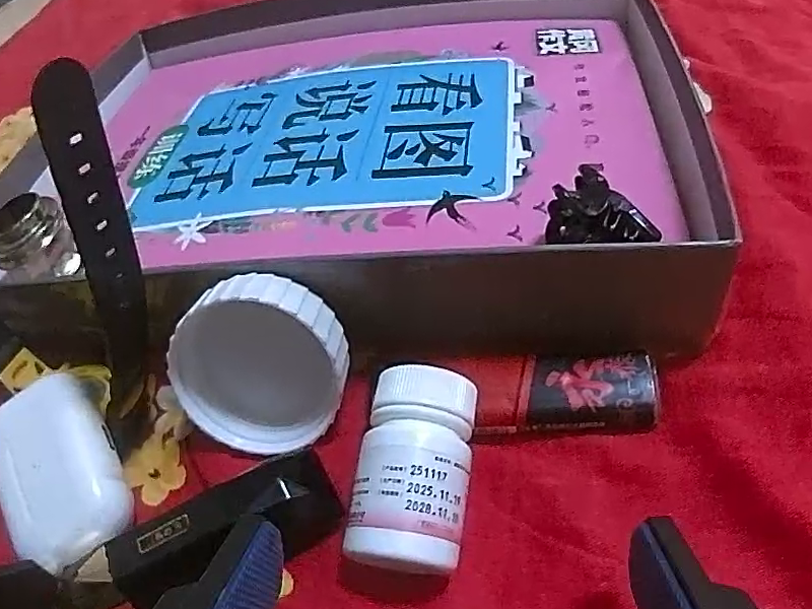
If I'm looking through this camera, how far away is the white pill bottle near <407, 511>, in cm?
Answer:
I'd say 13.4 centimeters.
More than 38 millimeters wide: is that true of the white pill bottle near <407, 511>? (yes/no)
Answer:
No
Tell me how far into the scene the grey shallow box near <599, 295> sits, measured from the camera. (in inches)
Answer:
Maybe 6.4 inches.
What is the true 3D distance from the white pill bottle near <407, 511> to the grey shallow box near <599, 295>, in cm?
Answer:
That's roughly 7.5 centimeters.
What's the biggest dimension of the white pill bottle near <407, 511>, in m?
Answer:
It comes to about 0.048 meters.
